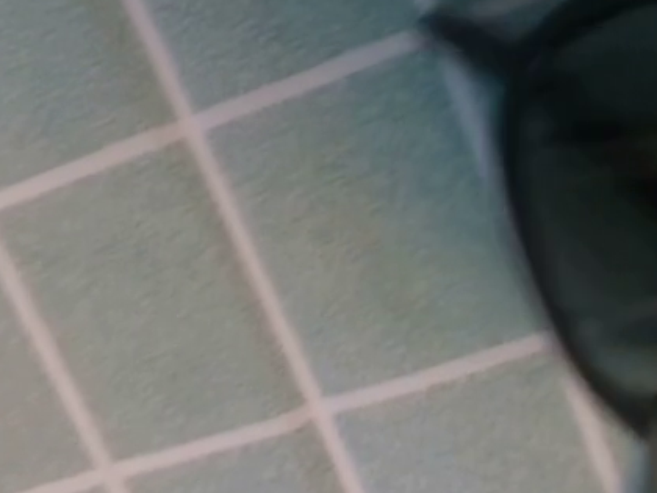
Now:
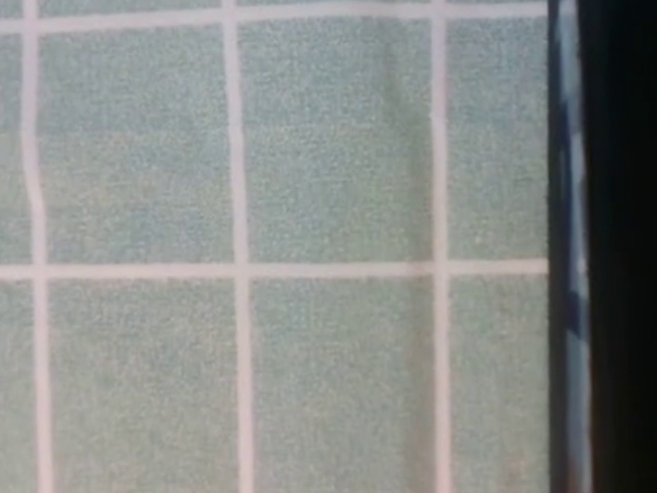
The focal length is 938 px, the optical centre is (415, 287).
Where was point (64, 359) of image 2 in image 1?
out of view
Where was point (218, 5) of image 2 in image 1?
out of view
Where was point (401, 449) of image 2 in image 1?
out of view
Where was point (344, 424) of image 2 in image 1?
out of view
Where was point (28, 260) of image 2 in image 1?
out of view
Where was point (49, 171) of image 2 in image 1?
out of view
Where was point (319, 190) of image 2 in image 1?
out of view
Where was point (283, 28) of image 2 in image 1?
out of view
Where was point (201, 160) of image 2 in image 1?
out of view
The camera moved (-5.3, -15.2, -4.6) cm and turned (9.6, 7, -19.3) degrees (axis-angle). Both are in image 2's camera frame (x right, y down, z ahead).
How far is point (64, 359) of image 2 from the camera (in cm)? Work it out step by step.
Match in image 1: out of view, so can't triangulate
Estimated depth ≈ 18.9 cm
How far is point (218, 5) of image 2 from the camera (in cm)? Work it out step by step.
Match in image 1: out of view, so can't triangulate
Estimated depth ≈ 18.5 cm
